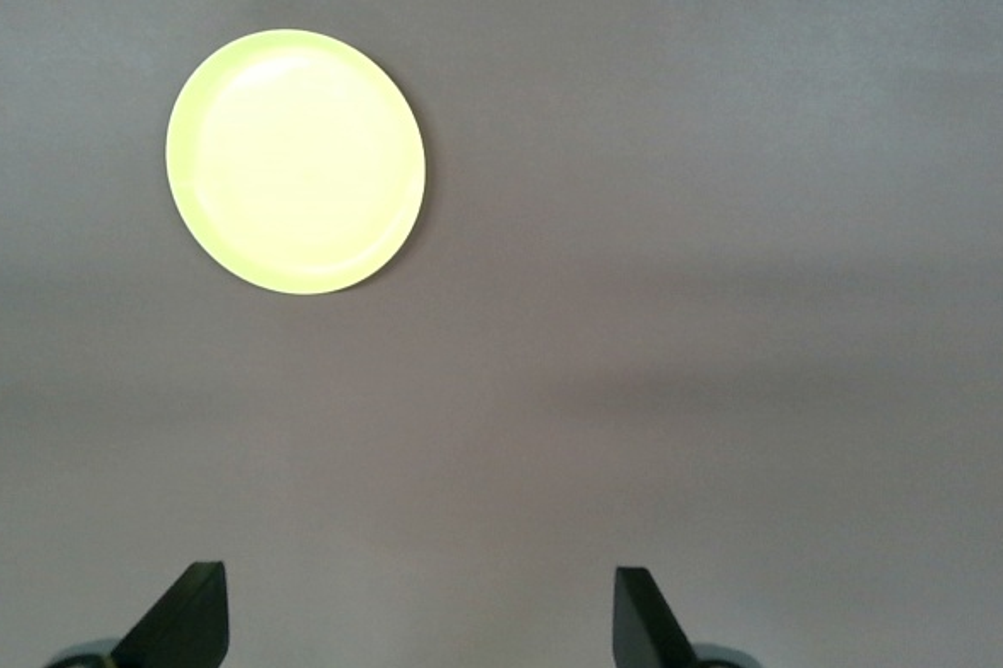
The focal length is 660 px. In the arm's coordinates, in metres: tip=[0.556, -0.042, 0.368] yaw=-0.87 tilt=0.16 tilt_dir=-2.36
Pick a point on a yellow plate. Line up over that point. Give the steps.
Yellow plate: pixel (293, 140)
Spot straight below the gripper: (445, 291)
Offset right in the picture ≈ -0.108 m
Offset up in the picture ≈ 0.115 m
Picture right, in the arm's axes = (cos(yaw), sin(yaw)) = (cos(-0.87), sin(-0.87)) = (0.645, -0.764)
Picture up, in the arm's axes = (-sin(yaw), cos(yaw)) = (0.764, 0.645)
Move = offset right × picture right + offset up × picture up = -0.108 × (0.645, -0.764) + 0.115 × (0.764, 0.645) = (0.018, 0.157) m
New position = tip + move = (0.556, -0.042) + (0.018, 0.157) = (0.574, 0.115) m
Distance to move = √(0.018² + 0.157²) = 0.158 m
Lined up to begin with (within 0.02 m)? 0.158 ≥ 0.02, so no
